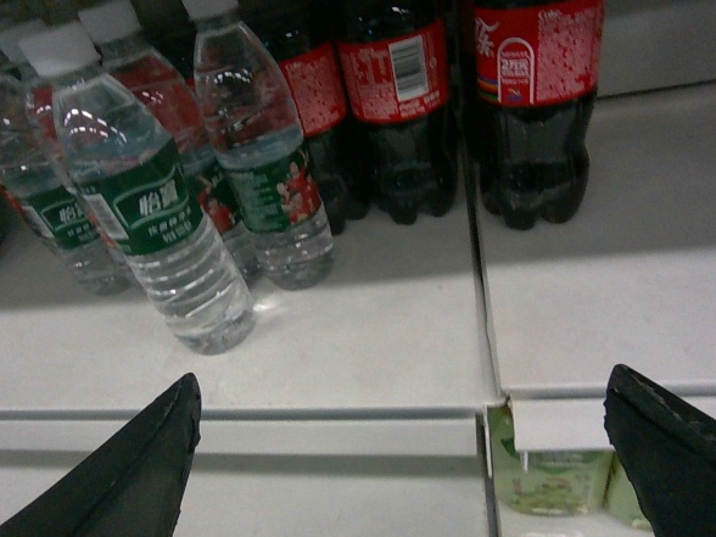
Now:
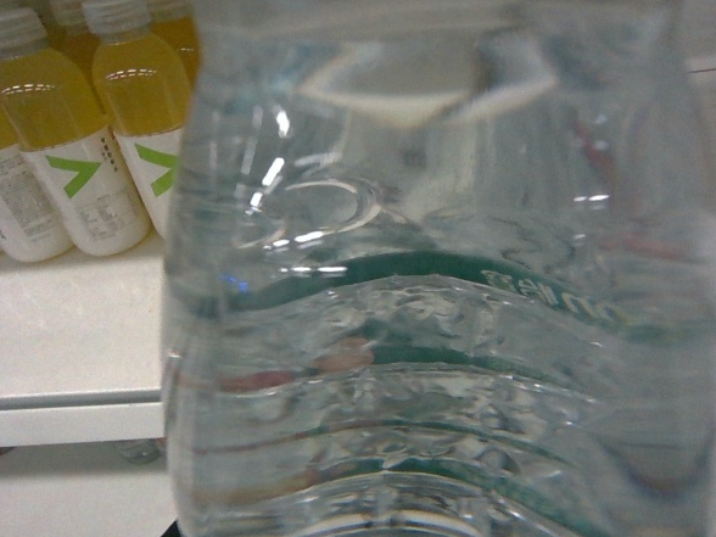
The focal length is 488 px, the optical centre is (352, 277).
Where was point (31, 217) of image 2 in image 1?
out of view
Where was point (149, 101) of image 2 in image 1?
out of view
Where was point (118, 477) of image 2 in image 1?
[76, 308]
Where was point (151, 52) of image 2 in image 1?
out of view
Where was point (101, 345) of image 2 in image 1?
out of view
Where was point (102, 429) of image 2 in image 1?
out of view
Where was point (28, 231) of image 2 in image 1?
out of view
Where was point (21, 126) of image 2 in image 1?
out of view
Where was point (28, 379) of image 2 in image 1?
out of view
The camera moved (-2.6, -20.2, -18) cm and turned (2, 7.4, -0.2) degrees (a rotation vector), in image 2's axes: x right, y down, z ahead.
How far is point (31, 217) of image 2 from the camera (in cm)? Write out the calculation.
Match in image 1: out of view, so can't triangulate
Estimated depth ≈ 39.2 cm
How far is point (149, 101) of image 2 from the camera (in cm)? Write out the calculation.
Match in image 1: out of view, so can't triangulate
Estimated depth ≈ 32.9 cm
